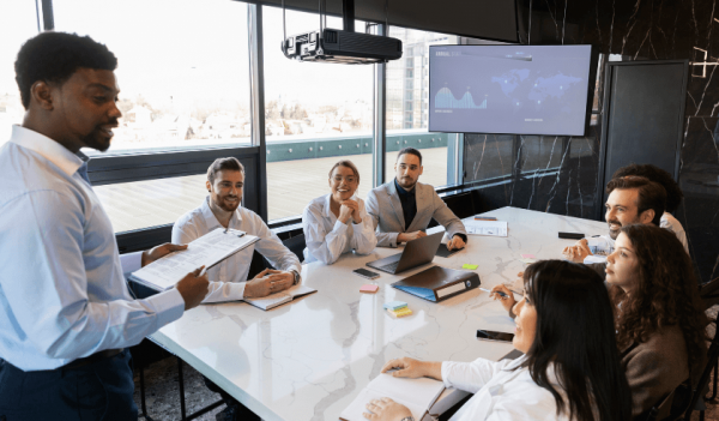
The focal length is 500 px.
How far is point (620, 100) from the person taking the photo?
15.8ft

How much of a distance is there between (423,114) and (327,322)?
12.1 feet

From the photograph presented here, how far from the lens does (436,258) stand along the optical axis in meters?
2.90

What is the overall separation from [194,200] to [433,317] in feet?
6.83

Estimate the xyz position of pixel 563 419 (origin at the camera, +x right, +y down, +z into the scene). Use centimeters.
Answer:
(45, 46, 111)

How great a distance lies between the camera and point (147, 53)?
124 inches

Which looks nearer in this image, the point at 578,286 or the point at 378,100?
the point at 578,286

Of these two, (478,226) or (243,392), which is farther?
(478,226)

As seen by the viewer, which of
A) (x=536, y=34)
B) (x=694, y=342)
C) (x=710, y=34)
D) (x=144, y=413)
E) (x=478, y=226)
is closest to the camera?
(x=694, y=342)

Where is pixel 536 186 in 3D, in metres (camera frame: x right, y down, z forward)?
(1.92, -0.26, 5.45)

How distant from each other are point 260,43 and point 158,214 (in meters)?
1.39

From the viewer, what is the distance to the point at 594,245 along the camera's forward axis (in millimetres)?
3104

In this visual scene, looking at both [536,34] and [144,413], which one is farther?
[536,34]

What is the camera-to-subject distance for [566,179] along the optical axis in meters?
5.23

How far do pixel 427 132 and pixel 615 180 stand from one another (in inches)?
117

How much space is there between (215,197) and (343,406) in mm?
1513

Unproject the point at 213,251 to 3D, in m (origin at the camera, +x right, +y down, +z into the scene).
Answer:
(-0.54, 0.15, 1.87)

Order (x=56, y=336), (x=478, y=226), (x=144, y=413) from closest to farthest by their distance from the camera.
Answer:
(x=56, y=336) → (x=144, y=413) → (x=478, y=226)

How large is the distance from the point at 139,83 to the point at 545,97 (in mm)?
3495

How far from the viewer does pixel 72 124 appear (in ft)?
3.88

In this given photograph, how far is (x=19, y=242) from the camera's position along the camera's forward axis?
1053 mm

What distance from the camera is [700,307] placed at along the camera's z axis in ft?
4.70

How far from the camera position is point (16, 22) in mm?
2625
